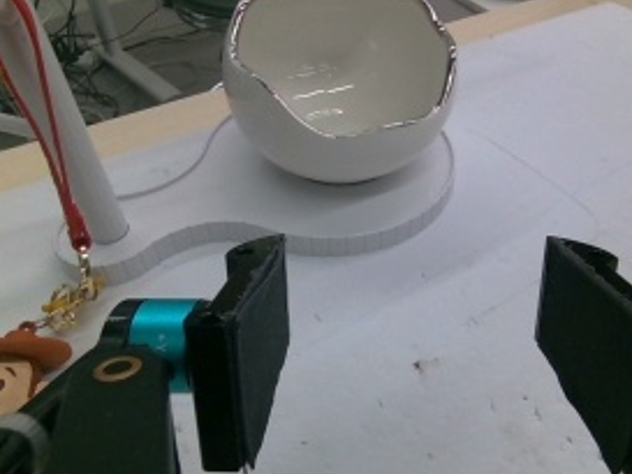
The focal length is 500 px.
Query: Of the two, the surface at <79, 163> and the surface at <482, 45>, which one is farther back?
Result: The surface at <482, 45>.
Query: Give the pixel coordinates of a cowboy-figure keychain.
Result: <1, 380>
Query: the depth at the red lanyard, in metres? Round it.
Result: About 0.22 metres.
